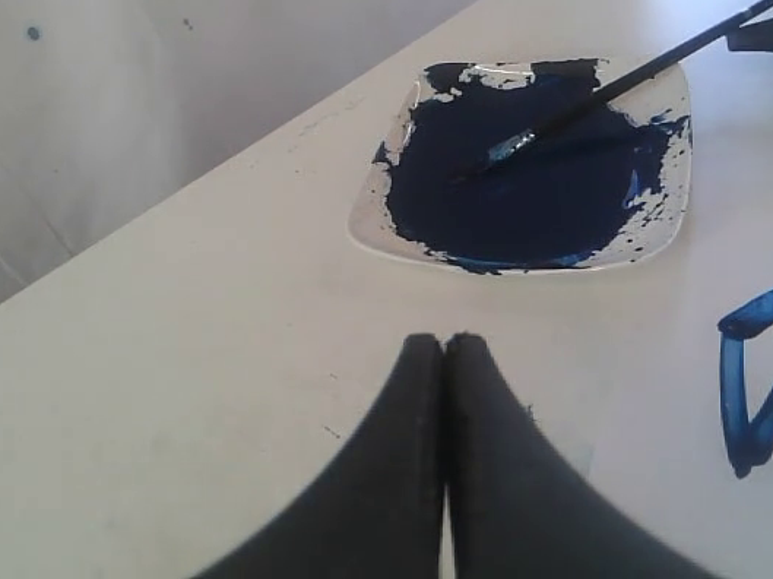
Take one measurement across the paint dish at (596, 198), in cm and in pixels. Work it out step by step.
Physical size ≈ 23.2 cm
Edge pixels: (369, 172), (691, 160)
Size in pixels = sqrt((691 - 369)^2 + (172 - 160)^2) = 322 px
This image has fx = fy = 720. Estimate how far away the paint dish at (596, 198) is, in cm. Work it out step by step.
Depth = focal length * physical size / size in pixels = 720 * 23.2 / 322 = 51.9 cm
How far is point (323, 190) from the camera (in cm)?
58.1
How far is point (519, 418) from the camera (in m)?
0.09
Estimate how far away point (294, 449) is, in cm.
40.7
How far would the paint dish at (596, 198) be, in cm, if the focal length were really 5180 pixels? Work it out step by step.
Depth = focal length * physical size / size in pixels = 5180 * 23.2 / 322 = 373.2 cm
